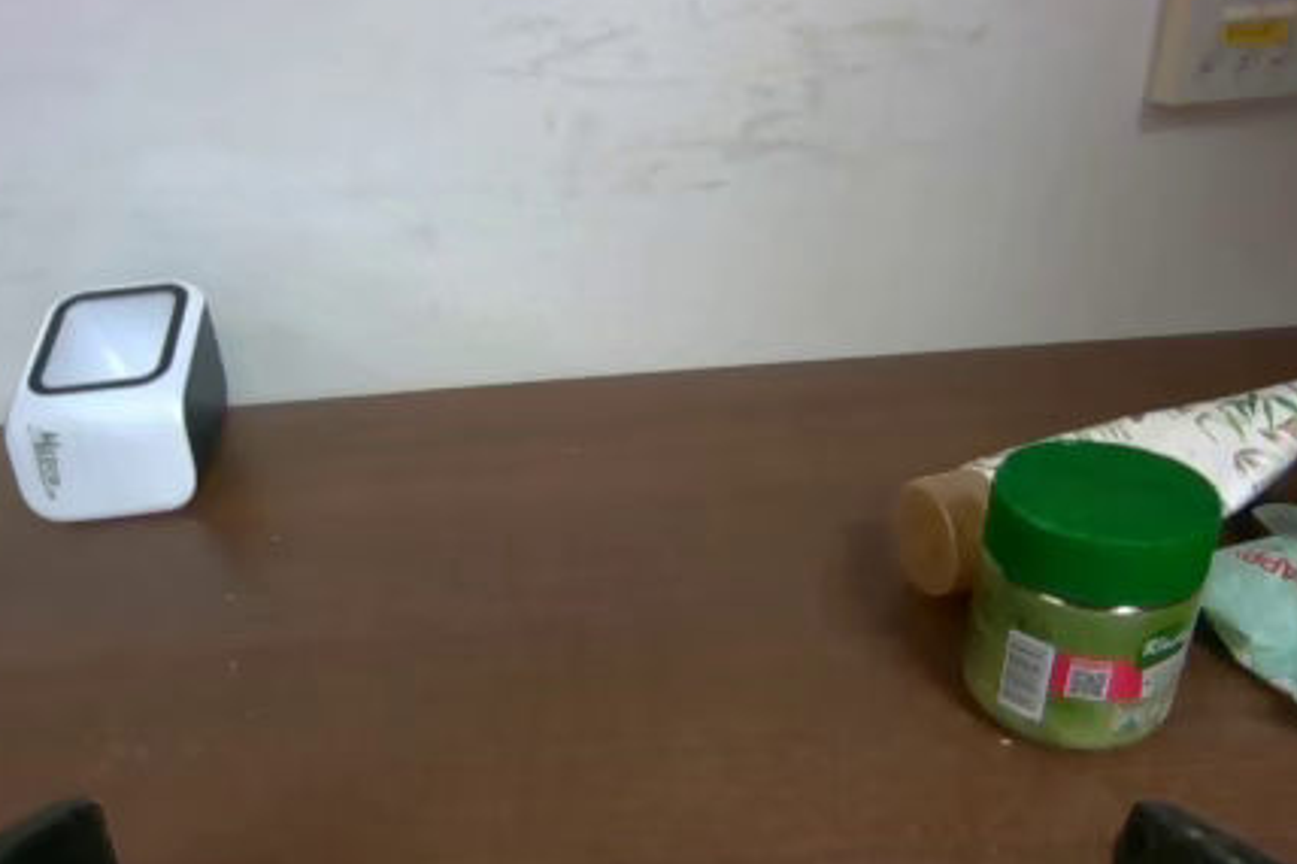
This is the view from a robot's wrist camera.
Which way must the green-lidded jar move to be centred horizontally in the photo, right or left?
=> Left.
Which horizontal direction should the tube be moved so that it is in the centre of the image, not off to one side?
=> Left.
